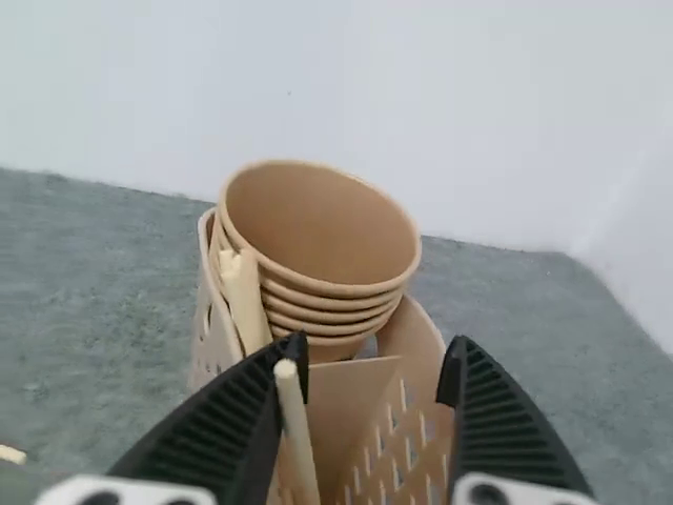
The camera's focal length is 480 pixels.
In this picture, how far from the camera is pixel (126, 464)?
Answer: From the lens, pixel (126, 464) is about 79 mm away.
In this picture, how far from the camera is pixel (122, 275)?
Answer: From the lens, pixel (122, 275) is about 389 mm away.
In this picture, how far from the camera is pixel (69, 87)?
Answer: From the lens, pixel (69, 87) is about 431 mm away.
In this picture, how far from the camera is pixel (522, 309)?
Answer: From the lens, pixel (522, 309) is about 468 mm away.
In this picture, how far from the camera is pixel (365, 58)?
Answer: From the lens, pixel (365, 58) is about 443 mm away.
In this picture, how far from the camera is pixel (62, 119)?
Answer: From the lens, pixel (62, 119) is about 447 mm away.
